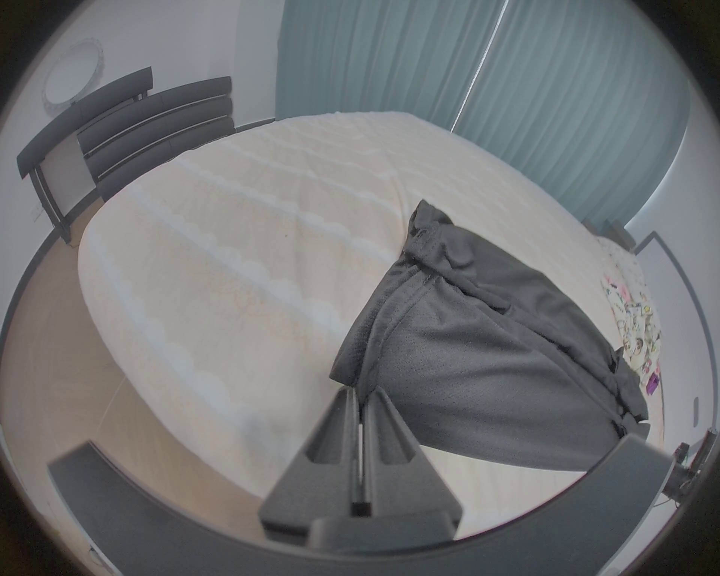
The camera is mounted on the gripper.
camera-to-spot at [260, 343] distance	104 millimeters.
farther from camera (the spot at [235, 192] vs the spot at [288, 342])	The spot at [235, 192].
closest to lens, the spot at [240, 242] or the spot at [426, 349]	The spot at [426, 349].
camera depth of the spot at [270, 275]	132 millimeters.
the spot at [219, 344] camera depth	97 millimeters.
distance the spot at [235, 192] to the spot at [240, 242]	84 millimeters.
